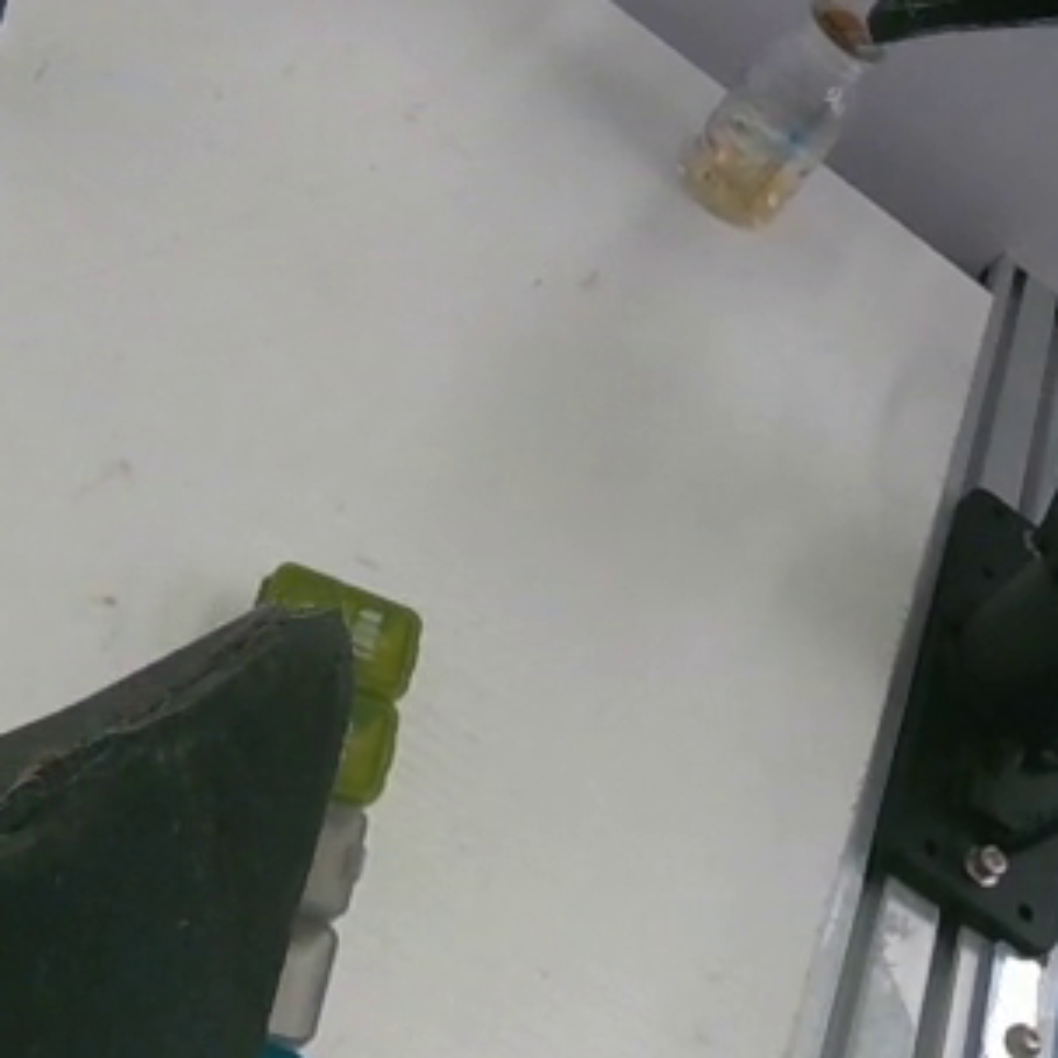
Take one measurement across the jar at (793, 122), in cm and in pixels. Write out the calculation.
Physical size ≈ 4.7 cm
Edge pixels: (744, 81), (830, 153)
Size in pixels = √((830 − 744)² + (153 − 81)²) = 112 px
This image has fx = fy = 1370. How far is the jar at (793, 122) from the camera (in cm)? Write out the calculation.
Depth = focal length × physical size ÷ size in pixels = 1370 × 4.7 ÷ 112 = 57.5 cm
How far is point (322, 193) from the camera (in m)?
0.47
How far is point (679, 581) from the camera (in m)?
0.45
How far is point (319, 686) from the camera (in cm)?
14.2
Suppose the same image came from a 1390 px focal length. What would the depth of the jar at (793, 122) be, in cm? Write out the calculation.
Depth = focal length × physical size ÷ size in pixels = 1390 × 4.7 ÷ 112 = 58.3 cm
